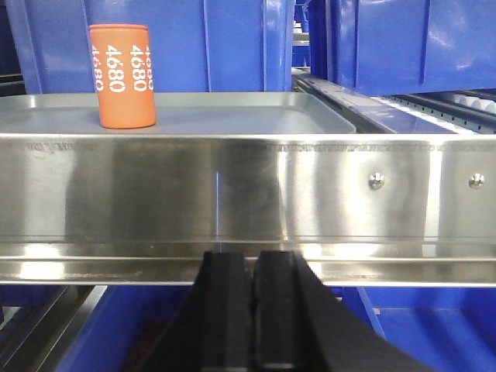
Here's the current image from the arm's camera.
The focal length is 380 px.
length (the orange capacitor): 7.9 centimetres.
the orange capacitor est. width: 4.3 centimetres.
